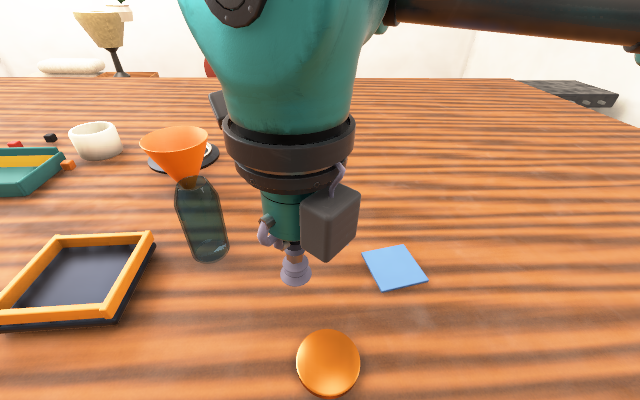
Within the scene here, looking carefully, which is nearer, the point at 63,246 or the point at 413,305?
the point at 413,305

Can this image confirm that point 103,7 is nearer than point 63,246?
No

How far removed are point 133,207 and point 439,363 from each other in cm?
51.7

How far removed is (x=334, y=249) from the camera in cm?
16.1

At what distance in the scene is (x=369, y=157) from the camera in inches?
26.22

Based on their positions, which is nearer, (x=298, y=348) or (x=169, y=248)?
(x=298, y=348)

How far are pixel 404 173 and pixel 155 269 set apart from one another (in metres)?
0.489

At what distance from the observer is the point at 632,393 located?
0.279m

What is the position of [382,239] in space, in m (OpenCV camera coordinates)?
(0.098, 0.062, 0.445)

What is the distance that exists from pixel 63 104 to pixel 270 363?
3.587 feet

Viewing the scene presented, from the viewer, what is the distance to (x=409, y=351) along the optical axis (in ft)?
1.005

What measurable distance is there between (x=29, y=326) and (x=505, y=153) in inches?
35.55

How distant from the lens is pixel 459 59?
10.196ft

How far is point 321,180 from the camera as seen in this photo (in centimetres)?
14.1

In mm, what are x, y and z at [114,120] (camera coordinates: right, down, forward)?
(-588, -228, 809)

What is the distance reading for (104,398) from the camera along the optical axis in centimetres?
26.5

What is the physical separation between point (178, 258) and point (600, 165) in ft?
2.993

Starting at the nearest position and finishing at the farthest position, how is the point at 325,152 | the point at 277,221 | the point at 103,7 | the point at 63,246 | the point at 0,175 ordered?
1. the point at 325,152
2. the point at 277,221
3. the point at 63,246
4. the point at 0,175
5. the point at 103,7

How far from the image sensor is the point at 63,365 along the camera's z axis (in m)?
0.286

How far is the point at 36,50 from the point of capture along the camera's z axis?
105.83 inches

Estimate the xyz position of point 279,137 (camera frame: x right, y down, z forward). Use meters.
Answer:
(-0.018, -0.028, 0.126)

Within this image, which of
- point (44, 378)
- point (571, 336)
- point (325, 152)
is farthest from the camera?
point (571, 336)

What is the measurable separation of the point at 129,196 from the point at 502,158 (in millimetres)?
809
